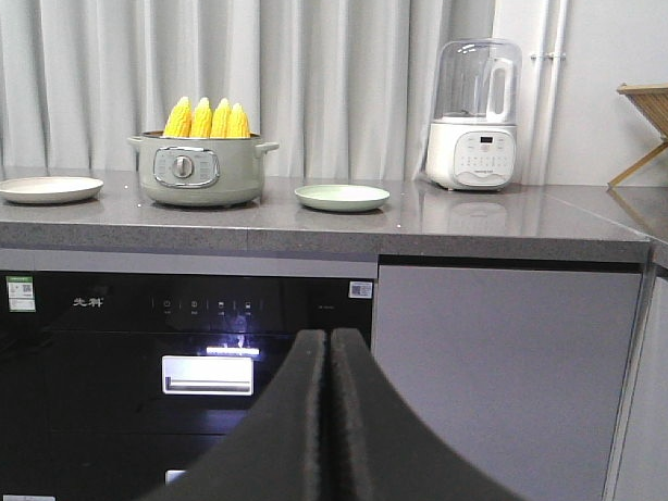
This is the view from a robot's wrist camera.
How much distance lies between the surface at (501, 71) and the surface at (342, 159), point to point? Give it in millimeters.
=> 466 mm
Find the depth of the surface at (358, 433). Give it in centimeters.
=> Roughly 7.7 cm.
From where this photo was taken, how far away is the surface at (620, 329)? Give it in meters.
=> 0.964 m.
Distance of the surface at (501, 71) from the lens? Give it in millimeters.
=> The surface at (501, 71) sits about 1297 mm away.
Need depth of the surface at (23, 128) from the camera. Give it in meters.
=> Looks like 1.477 m.
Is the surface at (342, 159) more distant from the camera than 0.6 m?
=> yep
